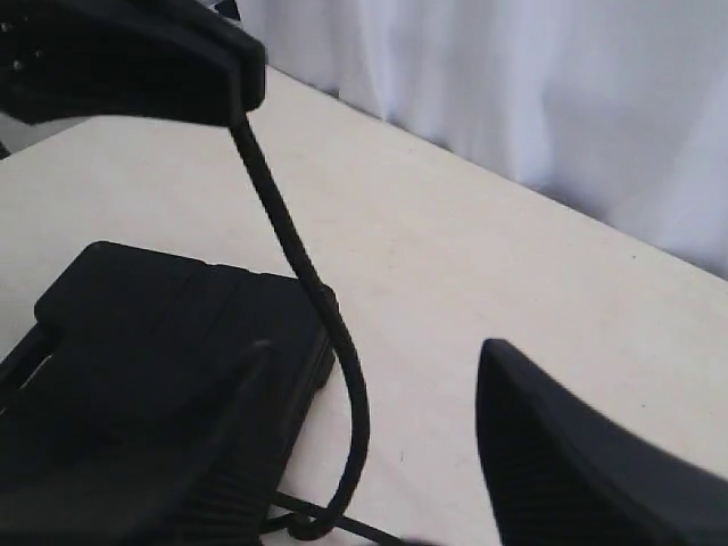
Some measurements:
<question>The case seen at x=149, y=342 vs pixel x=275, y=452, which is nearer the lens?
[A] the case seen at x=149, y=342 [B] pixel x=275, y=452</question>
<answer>[B] pixel x=275, y=452</answer>
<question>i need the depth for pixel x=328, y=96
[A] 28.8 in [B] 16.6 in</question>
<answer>[A] 28.8 in</answer>
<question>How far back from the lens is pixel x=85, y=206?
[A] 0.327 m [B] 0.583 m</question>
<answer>[B] 0.583 m</answer>
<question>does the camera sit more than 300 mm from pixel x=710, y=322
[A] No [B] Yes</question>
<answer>[B] Yes</answer>
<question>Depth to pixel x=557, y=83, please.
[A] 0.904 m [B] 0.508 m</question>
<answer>[B] 0.508 m</answer>
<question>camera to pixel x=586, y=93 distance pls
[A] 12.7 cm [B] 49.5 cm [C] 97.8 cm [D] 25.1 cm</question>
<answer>[B] 49.5 cm</answer>
